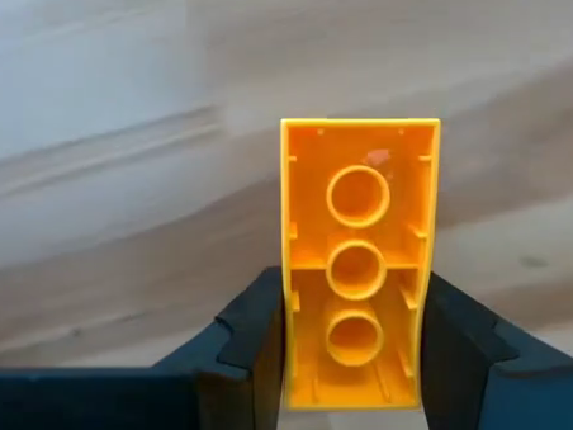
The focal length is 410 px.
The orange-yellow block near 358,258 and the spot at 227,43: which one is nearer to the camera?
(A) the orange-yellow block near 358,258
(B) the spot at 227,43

(A) the orange-yellow block near 358,258

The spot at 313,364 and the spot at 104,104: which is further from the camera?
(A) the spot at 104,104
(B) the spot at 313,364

(A) the spot at 104,104

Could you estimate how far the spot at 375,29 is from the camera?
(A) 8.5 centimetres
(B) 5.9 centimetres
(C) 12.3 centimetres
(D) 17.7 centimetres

(C) 12.3 centimetres

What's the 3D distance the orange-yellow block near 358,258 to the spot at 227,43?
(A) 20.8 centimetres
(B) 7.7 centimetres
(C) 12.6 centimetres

(B) 7.7 centimetres

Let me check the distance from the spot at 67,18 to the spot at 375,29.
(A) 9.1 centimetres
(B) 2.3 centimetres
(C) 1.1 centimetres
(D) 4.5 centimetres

(A) 9.1 centimetres

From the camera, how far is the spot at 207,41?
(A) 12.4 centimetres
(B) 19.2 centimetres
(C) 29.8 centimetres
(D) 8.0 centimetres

(A) 12.4 centimetres

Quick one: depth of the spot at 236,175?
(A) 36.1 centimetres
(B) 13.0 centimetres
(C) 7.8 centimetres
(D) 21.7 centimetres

(B) 13.0 centimetres

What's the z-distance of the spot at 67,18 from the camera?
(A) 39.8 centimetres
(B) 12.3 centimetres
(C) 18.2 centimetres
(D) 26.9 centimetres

(B) 12.3 centimetres

